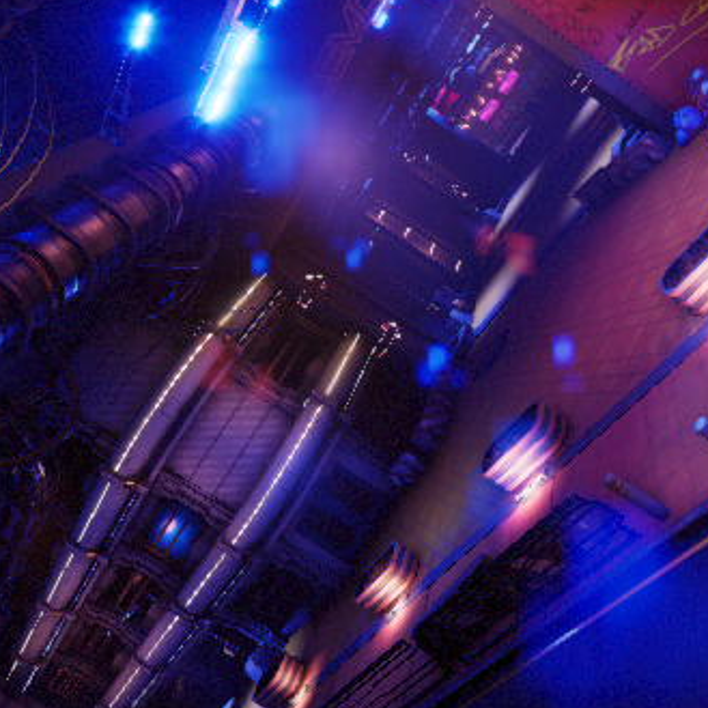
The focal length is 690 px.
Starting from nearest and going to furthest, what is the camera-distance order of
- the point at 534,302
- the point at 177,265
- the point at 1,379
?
the point at 177,265
the point at 1,379
the point at 534,302

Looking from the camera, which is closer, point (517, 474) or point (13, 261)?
point (13, 261)

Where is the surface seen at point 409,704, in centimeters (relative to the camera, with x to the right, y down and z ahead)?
(122, 720, 1489)

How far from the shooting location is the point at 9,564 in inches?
989

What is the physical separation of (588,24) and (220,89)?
57.3 ft

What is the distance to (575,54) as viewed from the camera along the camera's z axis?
62.5 feet

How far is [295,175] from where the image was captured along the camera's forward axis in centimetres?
2494

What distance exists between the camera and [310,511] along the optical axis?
84.0 feet

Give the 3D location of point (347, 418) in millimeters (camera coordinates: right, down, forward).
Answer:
(-157, 2249, 25624)

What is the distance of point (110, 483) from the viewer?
24.7 metres

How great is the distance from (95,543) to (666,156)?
2411cm

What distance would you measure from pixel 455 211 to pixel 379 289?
13.0 metres

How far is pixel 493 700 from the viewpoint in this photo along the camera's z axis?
12.5m

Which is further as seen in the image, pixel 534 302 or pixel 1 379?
pixel 534 302

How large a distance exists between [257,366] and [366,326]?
18.1 ft

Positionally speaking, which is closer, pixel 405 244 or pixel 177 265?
pixel 177 265

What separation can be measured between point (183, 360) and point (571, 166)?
785 inches

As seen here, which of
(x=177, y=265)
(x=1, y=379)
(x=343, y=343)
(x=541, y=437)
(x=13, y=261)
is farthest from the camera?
(x=343, y=343)

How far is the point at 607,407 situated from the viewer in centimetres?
1419

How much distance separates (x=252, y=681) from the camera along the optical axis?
99.2 feet

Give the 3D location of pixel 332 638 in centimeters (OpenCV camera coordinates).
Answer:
(-61, 903, 2309)

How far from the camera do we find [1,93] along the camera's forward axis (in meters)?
25.8

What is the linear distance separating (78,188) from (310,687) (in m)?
16.1
